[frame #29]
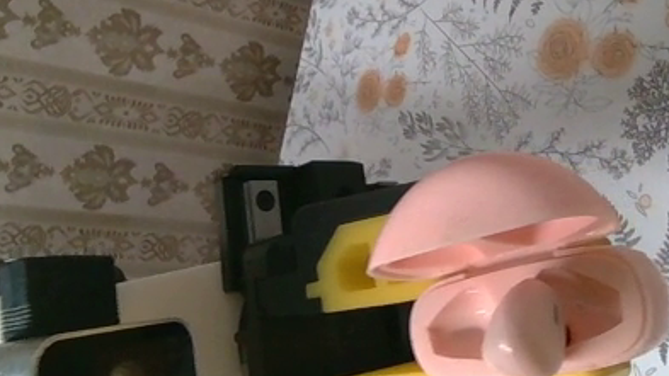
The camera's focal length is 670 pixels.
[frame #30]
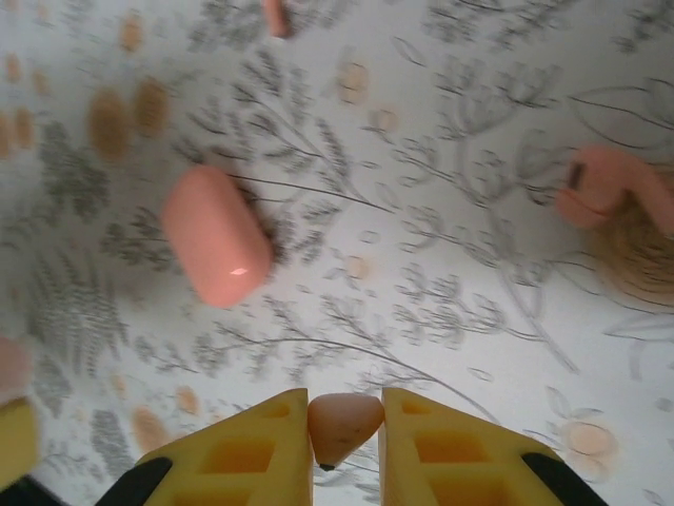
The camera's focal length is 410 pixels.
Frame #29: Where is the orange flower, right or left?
Right
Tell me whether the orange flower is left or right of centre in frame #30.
Left
